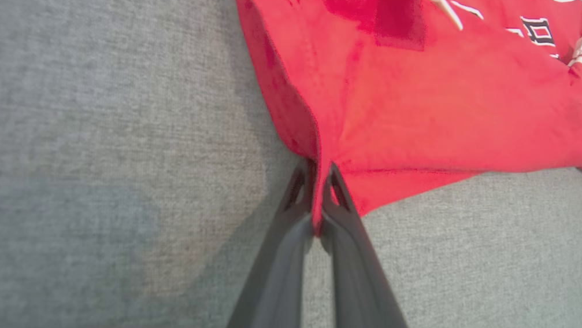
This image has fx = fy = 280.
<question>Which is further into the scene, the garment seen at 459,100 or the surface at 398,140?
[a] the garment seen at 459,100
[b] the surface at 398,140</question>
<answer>a</answer>
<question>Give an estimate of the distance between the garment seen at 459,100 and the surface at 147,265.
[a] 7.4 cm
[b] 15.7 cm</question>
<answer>b</answer>
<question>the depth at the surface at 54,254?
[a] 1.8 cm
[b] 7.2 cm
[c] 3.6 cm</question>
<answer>b</answer>
